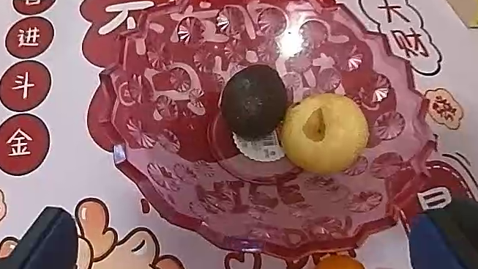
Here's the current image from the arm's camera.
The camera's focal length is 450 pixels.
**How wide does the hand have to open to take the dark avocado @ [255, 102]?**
5.6cm

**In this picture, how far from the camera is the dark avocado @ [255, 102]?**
37.3cm

